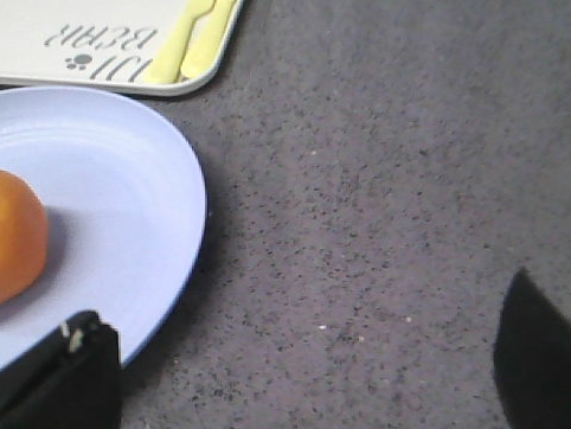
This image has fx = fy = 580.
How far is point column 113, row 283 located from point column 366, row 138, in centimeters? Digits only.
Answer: 17.5
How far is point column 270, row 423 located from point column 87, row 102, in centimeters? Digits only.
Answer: 22.6
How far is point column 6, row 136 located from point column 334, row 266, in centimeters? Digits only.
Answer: 22.3
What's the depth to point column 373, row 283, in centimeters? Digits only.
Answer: 30.1
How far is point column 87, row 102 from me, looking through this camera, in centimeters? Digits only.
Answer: 36.5
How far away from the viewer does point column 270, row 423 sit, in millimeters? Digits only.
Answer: 260
